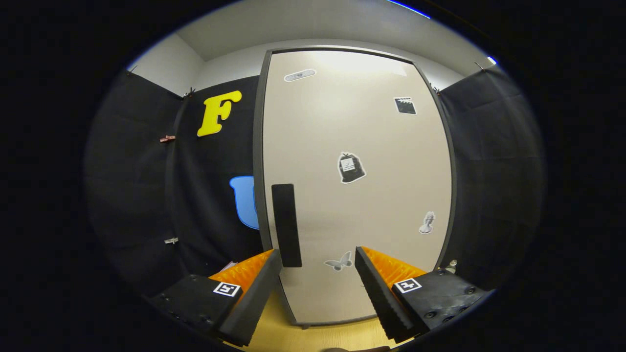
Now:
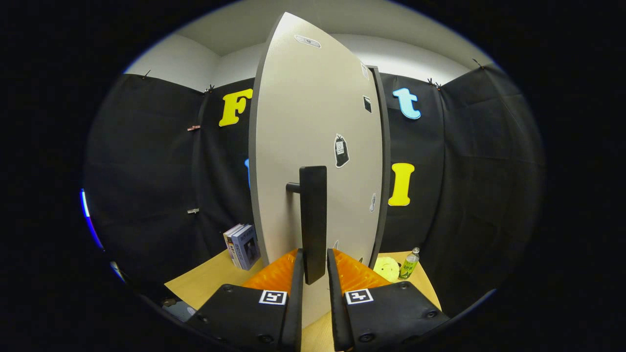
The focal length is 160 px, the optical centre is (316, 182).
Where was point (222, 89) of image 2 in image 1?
[204, 93]
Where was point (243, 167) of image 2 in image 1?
[227, 188]
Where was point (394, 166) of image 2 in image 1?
hidden
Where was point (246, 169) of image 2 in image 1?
[231, 190]
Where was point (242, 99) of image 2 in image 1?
[227, 102]
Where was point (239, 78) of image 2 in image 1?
[225, 80]
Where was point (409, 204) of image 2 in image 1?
hidden
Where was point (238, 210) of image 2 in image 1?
[224, 241]
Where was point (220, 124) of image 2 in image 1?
[198, 134]
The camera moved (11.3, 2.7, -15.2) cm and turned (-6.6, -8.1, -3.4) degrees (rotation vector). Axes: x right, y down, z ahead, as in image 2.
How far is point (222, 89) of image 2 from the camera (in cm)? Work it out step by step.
In image 1: (204, 93)
Lens distortion: too large to triangulate
Estimated depth ≈ 81.7 cm
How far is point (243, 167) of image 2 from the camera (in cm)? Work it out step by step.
In image 1: (227, 188)
Lens distortion: too large to triangulate
Estimated depth ≈ 87.6 cm
